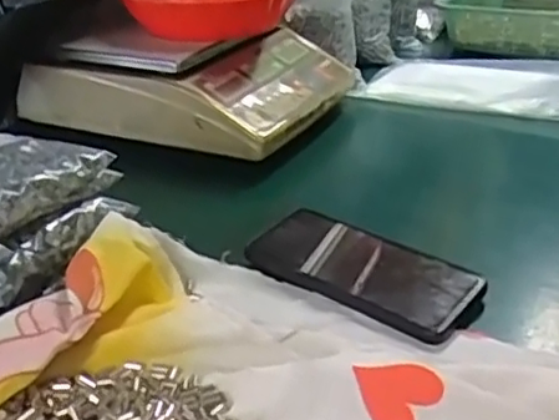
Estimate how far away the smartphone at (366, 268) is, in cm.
53.5
